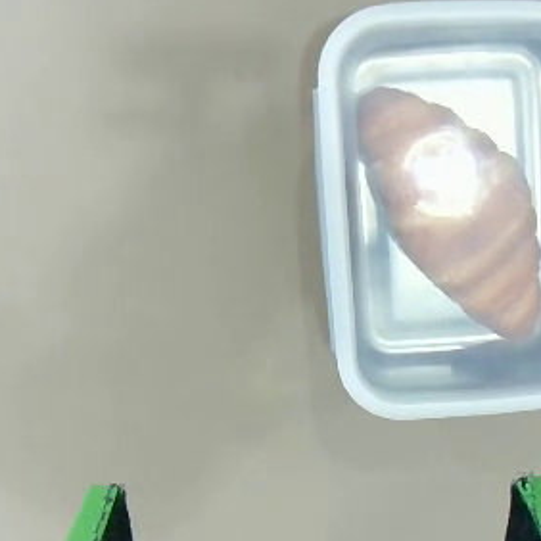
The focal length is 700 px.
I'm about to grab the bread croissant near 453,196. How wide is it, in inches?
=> It's about 2.6 inches across.
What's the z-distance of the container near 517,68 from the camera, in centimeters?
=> I'd estimate 33.5 centimeters.
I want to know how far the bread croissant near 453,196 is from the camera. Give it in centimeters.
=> It's 31.0 centimeters away.
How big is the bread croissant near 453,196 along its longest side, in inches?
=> It's 5.0 inches long.
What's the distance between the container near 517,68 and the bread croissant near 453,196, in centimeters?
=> Somewhere around 8.8 centimeters.
